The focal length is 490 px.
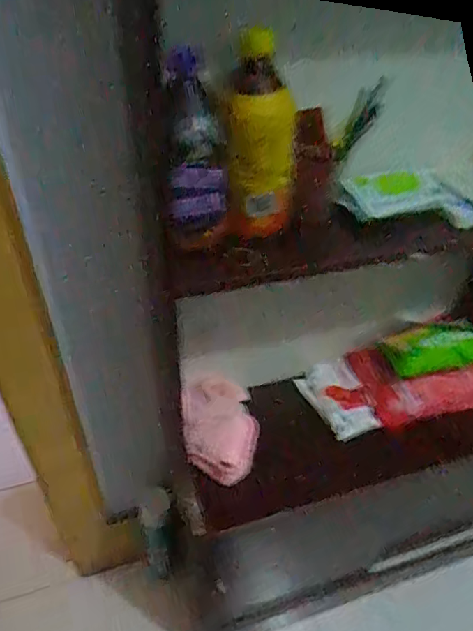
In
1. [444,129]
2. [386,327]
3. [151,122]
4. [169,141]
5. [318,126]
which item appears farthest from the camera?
[386,327]

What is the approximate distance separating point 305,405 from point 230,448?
10.00 inches

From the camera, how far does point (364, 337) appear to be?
93.5 cm

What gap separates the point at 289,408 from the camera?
994 millimetres

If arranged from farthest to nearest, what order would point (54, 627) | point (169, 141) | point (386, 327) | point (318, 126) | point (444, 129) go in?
point (386, 327) > point (54, 627) > point (444, 129) > point (318, 126) > point (169, 141)

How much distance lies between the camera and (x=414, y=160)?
2.195ft

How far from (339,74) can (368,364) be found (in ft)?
1.819

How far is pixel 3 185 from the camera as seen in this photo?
34.1cm

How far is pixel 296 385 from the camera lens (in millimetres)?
961

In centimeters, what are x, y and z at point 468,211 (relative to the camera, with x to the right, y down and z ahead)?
(30.1, -13.6, 64.2)

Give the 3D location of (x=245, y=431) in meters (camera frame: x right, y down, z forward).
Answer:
(0.016, 0.195, 0.830)

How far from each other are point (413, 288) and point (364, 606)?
840 millimetres

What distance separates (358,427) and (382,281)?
0.844ft

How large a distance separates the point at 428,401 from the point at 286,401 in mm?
266

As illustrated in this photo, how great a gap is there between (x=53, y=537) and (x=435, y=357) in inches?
27.62

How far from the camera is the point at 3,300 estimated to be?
52.6 centimetres

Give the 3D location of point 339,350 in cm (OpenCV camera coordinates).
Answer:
(19.5, 6.7, 93.7)

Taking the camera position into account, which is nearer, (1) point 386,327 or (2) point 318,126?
(2) point 318,126

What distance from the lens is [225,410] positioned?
2.710ft

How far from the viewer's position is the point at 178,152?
1.708ft

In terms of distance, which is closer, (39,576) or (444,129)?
(444,129)

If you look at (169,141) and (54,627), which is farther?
(54,627)

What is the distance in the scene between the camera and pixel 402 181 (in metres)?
0.666
